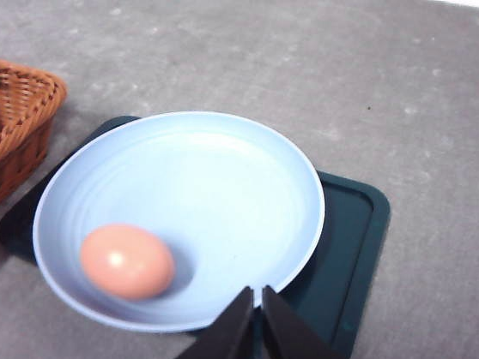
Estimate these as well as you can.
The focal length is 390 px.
Is the brownish-pink egg more than 3.8 centimetres in width? Write 1 for yes and 0 for no. 1
How wide should I open the fingers to get around the light blue plate? Tell me briefly. About 19.1 centimetres.
Which object lies further away from the lens, the light blue plate or the brownish-pink egg? Tell me briefly. That's the light blue plate.
